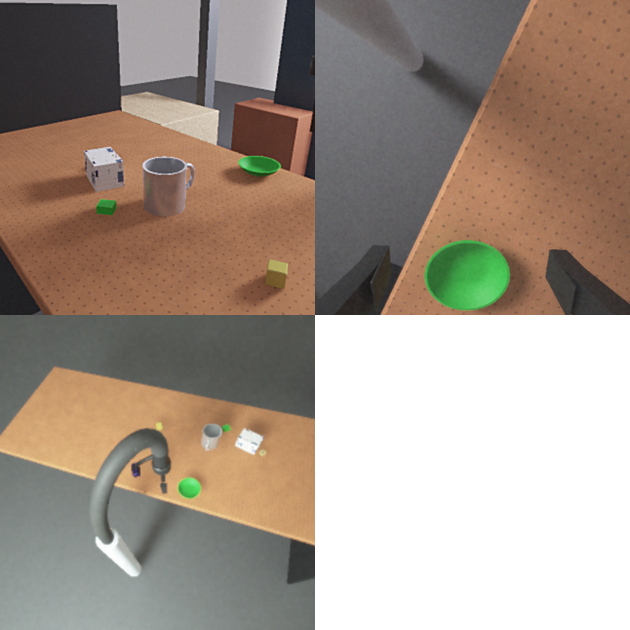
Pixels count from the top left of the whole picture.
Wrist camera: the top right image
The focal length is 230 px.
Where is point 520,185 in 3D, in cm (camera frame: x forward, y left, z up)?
(26.4, -5.3, -3.3)

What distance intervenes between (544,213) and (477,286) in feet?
0.409

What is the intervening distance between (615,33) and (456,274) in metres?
0.306

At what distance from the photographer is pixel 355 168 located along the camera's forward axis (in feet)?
3.355

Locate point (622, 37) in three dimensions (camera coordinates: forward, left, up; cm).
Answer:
(23.8, -13.8, 11.0)

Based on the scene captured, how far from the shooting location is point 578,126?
25.4cm

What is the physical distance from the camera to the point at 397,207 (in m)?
1.085

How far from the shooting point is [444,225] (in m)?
0.268

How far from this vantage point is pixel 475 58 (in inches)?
38.03

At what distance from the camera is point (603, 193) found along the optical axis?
0.903 ft

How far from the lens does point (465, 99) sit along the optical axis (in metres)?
0.999

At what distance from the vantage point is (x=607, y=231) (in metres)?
0.288

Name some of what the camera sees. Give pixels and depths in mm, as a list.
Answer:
- bowl [467, 275]: 282 mm
